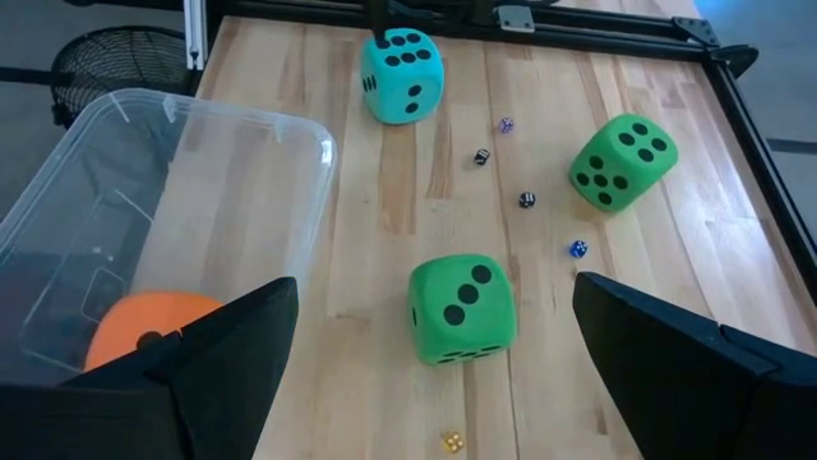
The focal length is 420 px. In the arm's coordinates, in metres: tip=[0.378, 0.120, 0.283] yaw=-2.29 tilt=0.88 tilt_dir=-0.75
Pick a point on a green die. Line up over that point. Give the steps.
Green die: pixel (462, 311)
Spot straight below the gripper: (403, 416)
Error right in the picture ≈ 0.044 m
Error up in the picture ≈ 0.070 m
Picture right, in the arm's axes = (cos(yaw), sin(yaw)) = (cos(-2.29), sin(-2.29)) = (-0.659, -0.752)
Picture up, in the arm's axes = (-sin(yaw), cos(yaw)) = (0.752, -0.659)
Move = error right × picture right + error up × picture up = 0.044 × (-0.659, -0.752) + 0.070 × (0.752, -0.659) = (0.024, -0.079) m
Goal = tip + move = (0.378, 0.120) + (0.024, -0.079) = (0.402, 0.041) m
Length of the move = √(0.024² + (-0.079)²) = 0.083 m
Lined up already (within 0.02 m)? 0.083 ≥ 0.02, so no
